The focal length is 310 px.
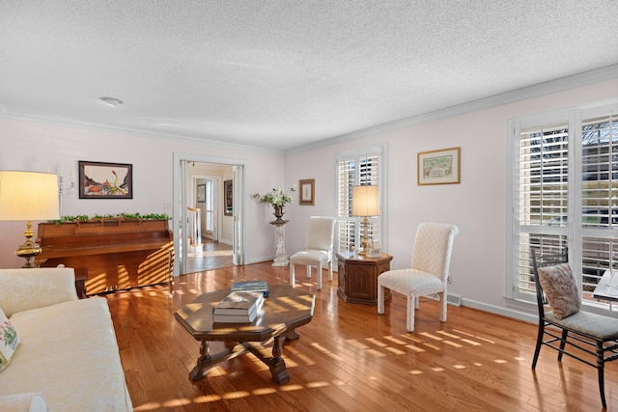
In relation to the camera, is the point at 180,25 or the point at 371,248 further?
the point at 371,248

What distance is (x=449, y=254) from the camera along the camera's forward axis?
10.2 feet

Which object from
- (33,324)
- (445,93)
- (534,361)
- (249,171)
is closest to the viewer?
(33,324)

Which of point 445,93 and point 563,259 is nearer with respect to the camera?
point 563,259

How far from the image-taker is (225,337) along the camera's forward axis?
1.87m

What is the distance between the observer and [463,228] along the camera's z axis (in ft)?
11.8

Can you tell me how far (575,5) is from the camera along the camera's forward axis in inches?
69.9

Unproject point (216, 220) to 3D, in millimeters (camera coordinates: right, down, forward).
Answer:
(-2780, 437, 9195)

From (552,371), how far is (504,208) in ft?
5.26

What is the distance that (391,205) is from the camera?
4.36 metres

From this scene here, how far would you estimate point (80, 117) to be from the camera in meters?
3.99

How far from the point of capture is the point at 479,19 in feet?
6.28

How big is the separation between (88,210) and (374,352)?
167 inches

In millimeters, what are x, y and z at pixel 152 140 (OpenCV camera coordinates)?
(-2470, -1033, 4801)

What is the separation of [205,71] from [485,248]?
3387 mm

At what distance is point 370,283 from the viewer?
11.8ft

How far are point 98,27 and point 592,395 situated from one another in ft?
12.9

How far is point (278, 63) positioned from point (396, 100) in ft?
5.03

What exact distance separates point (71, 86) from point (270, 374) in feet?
10.6

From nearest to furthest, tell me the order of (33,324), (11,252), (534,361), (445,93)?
1. (33,324)
2. (534,361)
3. (445,93)
4. (11,252)

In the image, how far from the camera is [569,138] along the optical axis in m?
2.81

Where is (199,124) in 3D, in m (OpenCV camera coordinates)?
(-1.57, -1.17, 4.38)

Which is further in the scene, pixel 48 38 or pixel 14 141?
pixel 14 141
